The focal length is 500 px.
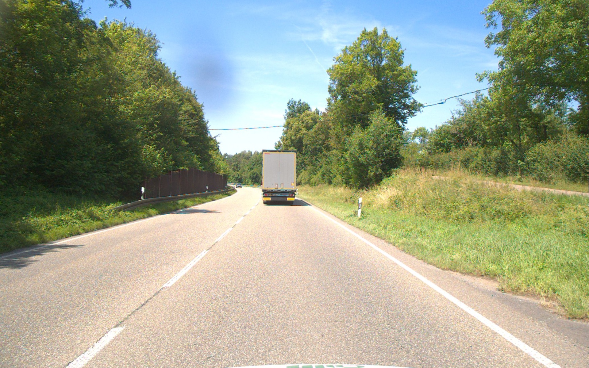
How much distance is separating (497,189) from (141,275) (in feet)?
45.8

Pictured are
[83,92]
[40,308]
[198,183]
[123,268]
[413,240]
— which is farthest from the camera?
[198,183]

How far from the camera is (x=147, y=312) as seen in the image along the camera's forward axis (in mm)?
5871

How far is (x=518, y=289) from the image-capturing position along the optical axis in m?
7.34

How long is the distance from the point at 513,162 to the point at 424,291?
94.4 feet

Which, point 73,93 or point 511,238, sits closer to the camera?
point 511,238

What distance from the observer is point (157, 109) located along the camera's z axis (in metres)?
42.6

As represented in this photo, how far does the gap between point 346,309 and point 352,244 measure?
6.70 m

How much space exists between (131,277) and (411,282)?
4.54m

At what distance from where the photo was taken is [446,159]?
49437 millimetres

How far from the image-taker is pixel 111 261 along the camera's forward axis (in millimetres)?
9818

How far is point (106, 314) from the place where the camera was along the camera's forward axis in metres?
5.76

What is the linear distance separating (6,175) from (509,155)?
95.9 ft

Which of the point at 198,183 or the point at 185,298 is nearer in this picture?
the point at 185,298

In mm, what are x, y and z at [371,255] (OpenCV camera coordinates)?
(1554, 1542, 10701)

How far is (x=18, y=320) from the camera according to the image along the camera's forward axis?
5528 mm

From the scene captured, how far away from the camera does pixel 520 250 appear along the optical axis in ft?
28.2

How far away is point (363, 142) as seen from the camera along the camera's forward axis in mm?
42266

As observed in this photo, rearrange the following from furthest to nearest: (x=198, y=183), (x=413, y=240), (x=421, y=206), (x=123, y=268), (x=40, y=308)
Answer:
(x=198, y=183), (x=421, y=206), (x=413, y=240), (x=123, y=268), (x=40, y=308)

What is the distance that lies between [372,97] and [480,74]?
14.1 metres

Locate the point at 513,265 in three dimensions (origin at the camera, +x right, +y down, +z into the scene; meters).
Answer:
(3.61, 1.37, 8.38)

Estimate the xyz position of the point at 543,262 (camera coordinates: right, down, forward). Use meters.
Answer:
(4.00, 1.28, 8.11)

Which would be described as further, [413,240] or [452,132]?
[452,132]
